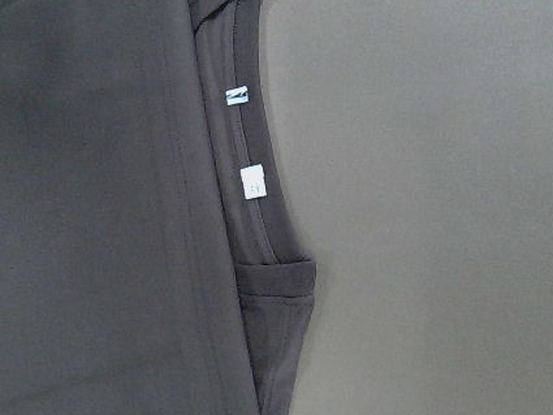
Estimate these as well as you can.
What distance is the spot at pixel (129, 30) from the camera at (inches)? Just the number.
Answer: 15.8
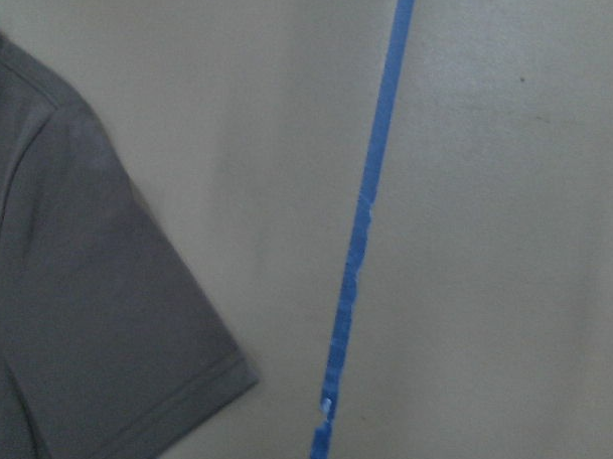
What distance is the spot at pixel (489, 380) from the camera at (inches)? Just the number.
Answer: 9.9
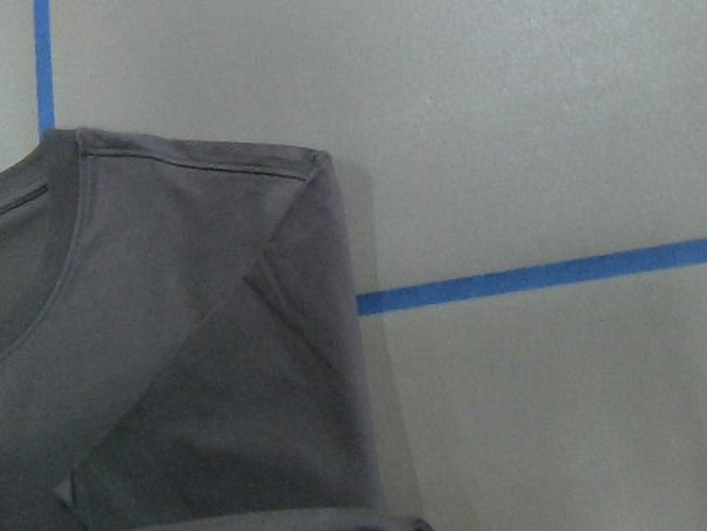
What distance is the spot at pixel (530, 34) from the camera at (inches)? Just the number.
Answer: 12.3
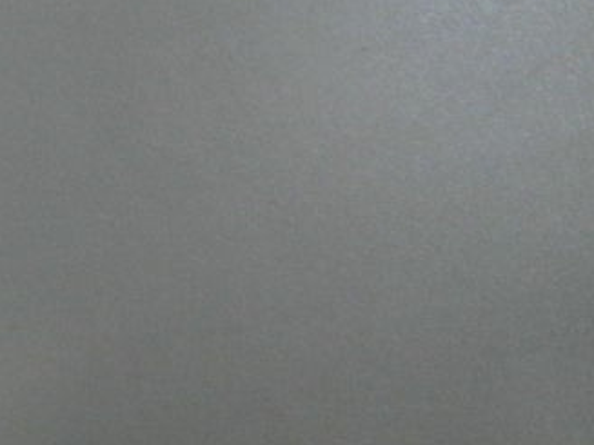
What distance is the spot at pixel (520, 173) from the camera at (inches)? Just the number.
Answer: 10.4
